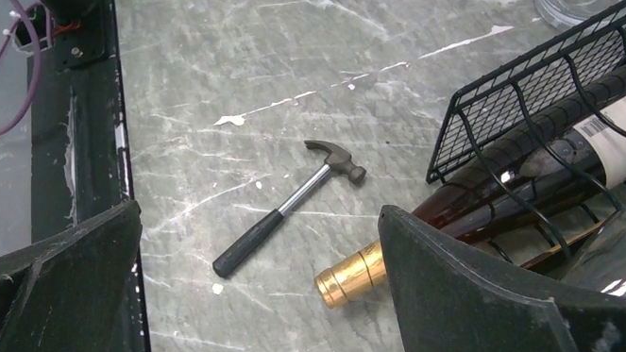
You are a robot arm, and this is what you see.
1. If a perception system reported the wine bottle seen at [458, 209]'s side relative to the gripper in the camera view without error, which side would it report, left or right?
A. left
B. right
B.
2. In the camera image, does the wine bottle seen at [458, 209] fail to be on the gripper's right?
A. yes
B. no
B.
